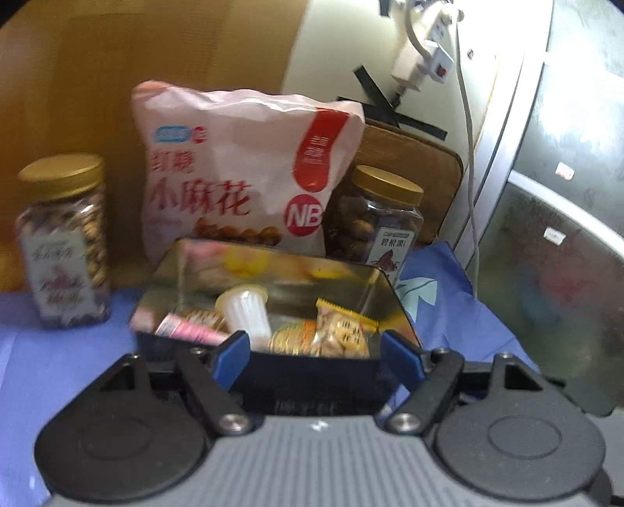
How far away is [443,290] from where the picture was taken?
0.438 m

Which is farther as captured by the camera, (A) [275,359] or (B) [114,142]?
(B) [114,142]

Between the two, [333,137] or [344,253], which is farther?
[344,253]

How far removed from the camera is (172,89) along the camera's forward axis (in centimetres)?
20.9

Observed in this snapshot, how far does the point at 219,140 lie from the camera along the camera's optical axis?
23.0cm

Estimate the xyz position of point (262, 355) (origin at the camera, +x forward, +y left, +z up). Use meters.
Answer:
(0.171, 0.035, -0.054)

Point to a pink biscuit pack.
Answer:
(191, 328)

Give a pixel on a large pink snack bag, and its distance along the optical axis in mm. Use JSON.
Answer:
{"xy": [242, 176], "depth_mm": 252}

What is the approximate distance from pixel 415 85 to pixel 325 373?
0.370 m

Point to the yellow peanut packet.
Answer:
(341, 332)

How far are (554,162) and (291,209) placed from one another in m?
0.480

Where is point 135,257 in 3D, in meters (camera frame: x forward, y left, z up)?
(0.299, 0.221, 0.012)

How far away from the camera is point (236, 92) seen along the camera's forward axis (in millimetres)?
244

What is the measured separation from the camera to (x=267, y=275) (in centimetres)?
28.7

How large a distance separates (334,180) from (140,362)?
10.65 inches

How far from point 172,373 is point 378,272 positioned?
0.244 meters

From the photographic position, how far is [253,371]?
0.586 feet

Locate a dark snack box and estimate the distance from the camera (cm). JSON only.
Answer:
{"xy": [312, 374], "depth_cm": 18.8}

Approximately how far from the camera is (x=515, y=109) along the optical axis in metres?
0.407

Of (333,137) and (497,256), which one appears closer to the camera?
(333,137)

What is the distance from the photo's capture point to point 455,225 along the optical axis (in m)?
0.554

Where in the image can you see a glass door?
(566,234)

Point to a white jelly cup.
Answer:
[246, 312]
